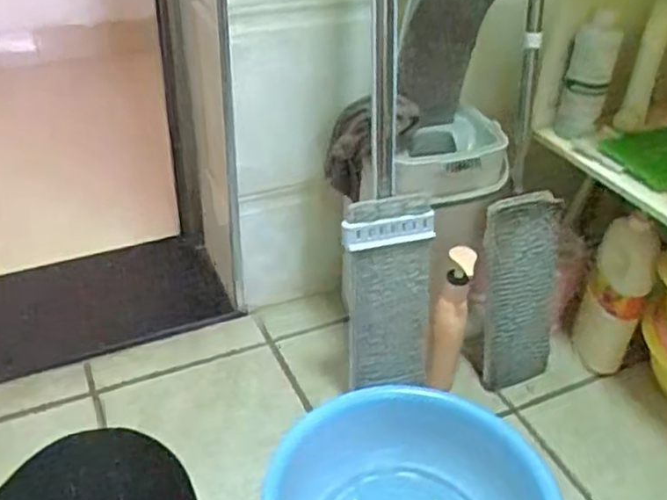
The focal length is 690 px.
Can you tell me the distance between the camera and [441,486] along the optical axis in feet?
3.160

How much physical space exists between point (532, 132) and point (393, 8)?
0.330m

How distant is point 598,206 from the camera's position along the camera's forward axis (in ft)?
4.807

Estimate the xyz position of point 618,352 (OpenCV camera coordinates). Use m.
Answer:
(0.483, 0.175, 1.170)

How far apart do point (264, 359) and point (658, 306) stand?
0.646 metres

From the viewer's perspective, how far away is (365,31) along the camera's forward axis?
1062mm

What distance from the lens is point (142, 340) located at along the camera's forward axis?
3.919 ft

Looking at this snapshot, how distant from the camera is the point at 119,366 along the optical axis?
1.132m

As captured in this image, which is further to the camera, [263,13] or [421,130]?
[421,130]

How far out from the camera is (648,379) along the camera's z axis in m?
1.159

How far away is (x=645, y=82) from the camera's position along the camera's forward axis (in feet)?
3.520

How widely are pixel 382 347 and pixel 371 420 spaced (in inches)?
5.55

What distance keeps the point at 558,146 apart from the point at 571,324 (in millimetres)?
360

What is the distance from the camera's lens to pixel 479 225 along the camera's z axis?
106.4cm

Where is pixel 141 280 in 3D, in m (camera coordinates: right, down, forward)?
(-0.397, 0.064, 1.431)

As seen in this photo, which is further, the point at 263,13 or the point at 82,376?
the point at 82,376

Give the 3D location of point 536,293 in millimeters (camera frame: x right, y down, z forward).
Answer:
(333, 72, 1135)

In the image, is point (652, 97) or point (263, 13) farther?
point (652, 97)

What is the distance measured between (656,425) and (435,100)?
2.070 feet

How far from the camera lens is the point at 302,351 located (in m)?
1.174

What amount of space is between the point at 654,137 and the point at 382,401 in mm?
617
